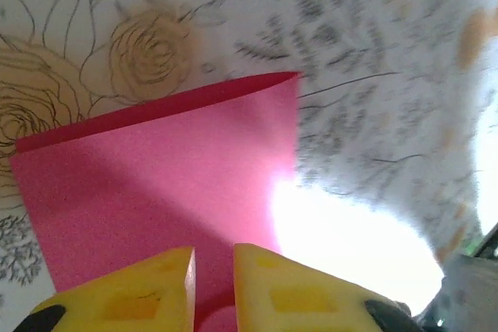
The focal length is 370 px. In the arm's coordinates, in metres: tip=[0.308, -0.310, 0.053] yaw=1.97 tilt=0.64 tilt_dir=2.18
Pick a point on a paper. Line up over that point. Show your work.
Paper: pixel (148, 176)
Going straight down, the gripper lands at: (152, 208)
Gap right in the picture ~ 0.000 m
Gap up in the picture ~ 0.012 m
Picture right, in the arm's axes = (cos(yaw), sin(yaw)) = (cos(1.97), sin(1.97)) = (-0.389, 0.921)
Picture up, in the arm's axes = (-sin(yaw), cos(yaw)) = (-0.921, -0.389)
Move = gap right * picture right + gap up * picture up = 0.000 * (-0.389, 0.921) + 0.012 * (-0.921, -0.389) = (-0.011, -0.005) m
Target = tip + move = (0.308, -0.310) + (-0.011, -0.005) = (0.297, -0.315) m
Length of the move = sqrt((-0.011)**2 + (-0.005)**2) = 0.012 m
Already lined up (within 0.02 m)? 0.012 < 0.02, so yes
